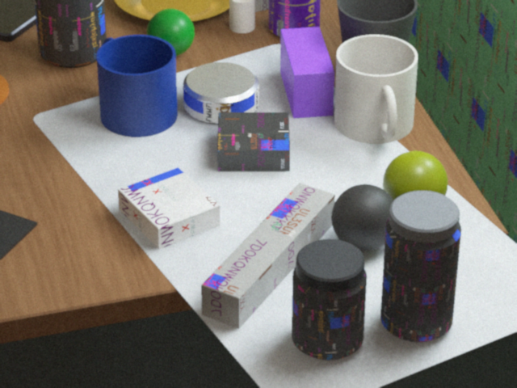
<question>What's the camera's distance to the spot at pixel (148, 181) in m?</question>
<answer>1.68</answer>
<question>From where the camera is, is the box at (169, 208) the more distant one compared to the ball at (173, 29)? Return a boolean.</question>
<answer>false</answer>
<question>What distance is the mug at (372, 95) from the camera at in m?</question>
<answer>1.75</answer>
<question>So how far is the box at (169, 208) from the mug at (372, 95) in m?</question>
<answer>0.27</answer>
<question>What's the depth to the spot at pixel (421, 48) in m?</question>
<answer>2.73</answer>
